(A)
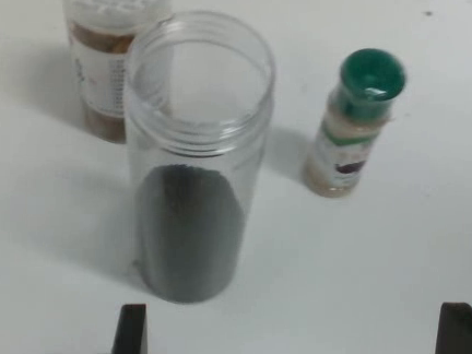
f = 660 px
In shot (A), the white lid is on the left.
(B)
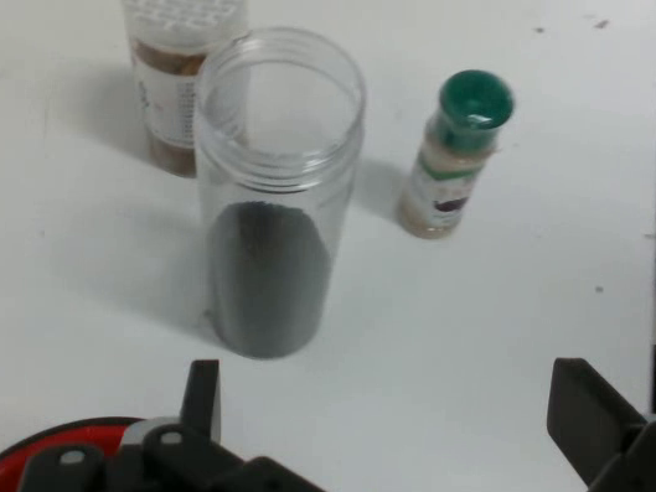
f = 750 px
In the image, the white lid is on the left.
